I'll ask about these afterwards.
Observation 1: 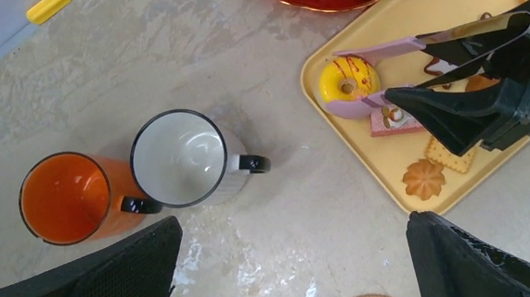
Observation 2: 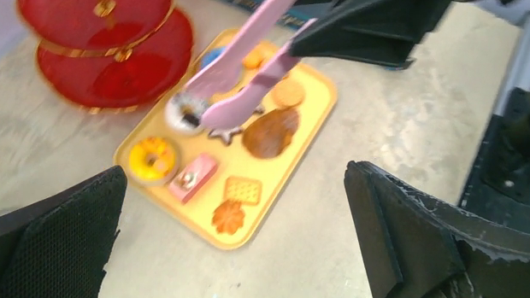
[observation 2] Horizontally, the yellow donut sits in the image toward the left.
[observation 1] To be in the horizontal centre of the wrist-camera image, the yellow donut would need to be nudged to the left.
